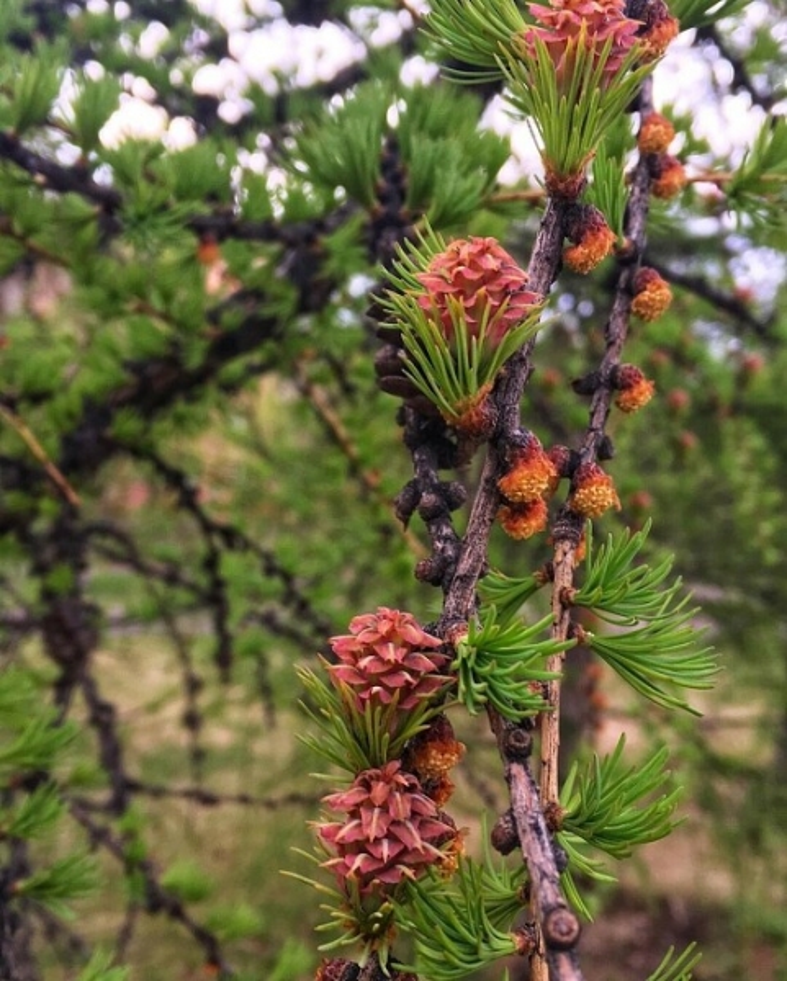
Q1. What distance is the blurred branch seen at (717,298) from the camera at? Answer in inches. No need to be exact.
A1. about 18 inches

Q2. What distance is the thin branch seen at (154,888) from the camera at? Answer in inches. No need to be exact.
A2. about 15 inches

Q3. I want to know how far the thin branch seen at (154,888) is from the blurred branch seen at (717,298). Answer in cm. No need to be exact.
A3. about 26 centimetres

